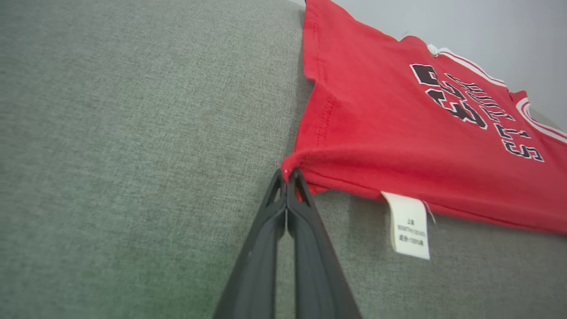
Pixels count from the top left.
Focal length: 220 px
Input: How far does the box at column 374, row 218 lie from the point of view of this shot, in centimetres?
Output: no box in view
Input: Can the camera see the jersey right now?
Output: yes
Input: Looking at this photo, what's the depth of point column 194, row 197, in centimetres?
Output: roughly 10.8 cm
